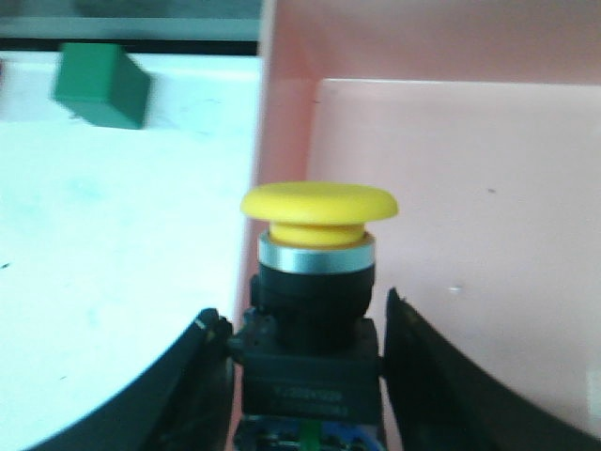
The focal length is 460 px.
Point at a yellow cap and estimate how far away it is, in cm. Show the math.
Location: (310, 213)
Endpoints: (247, 214), (394, 214)
Apparent span = 394 − 247 = 147 px
True span ≈ 3.1 cm
Distance = focal length × true span / apparent span = 460 × 3.1 / 147 = 9.7 cm
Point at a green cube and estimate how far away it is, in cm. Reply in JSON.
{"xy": [103, 86], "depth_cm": 33.3}
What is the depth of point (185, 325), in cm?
33.0
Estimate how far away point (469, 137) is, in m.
0.319
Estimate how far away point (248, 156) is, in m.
0.352
